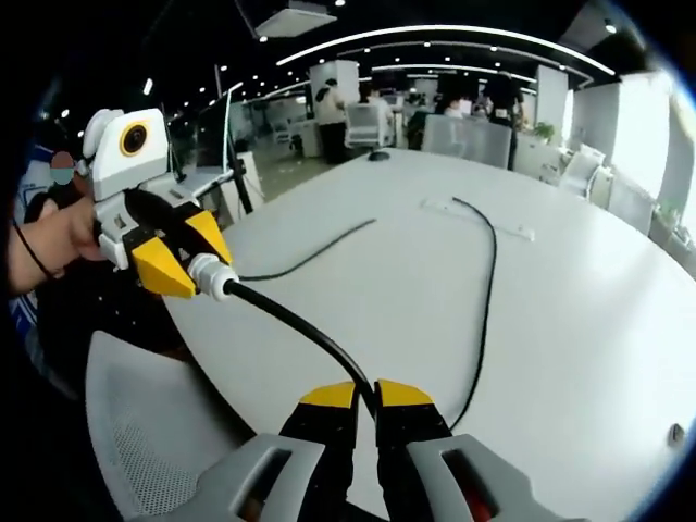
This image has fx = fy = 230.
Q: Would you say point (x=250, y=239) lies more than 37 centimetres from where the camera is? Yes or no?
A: yes
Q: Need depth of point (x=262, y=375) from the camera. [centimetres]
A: 26.5
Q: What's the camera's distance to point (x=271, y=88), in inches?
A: 152.6
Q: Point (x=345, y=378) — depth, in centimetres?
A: 25.9
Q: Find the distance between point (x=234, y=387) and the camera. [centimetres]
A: 25.0
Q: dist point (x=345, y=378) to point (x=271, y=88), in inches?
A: 238.5
